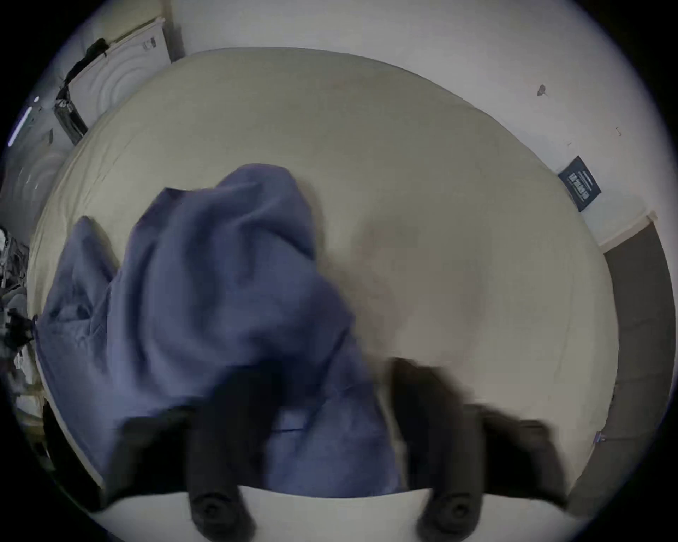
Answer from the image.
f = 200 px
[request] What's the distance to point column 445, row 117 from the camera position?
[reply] 22.3 cm
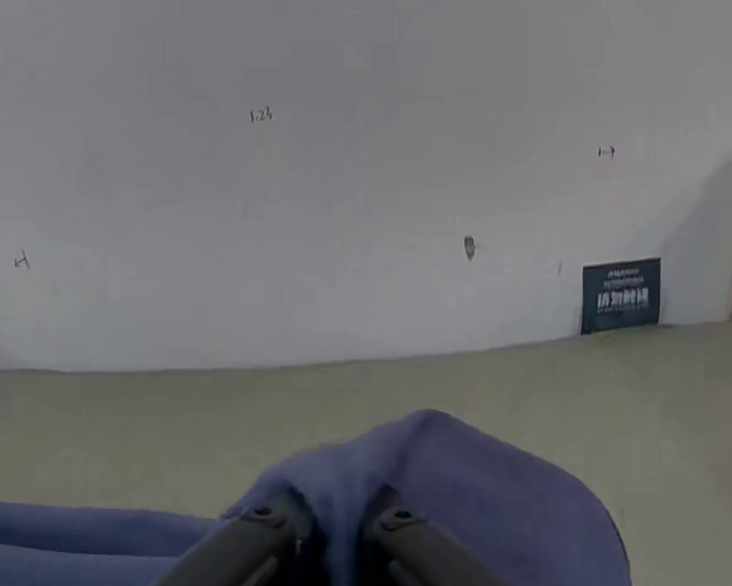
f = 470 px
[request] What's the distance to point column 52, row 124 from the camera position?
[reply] 76.4 cm
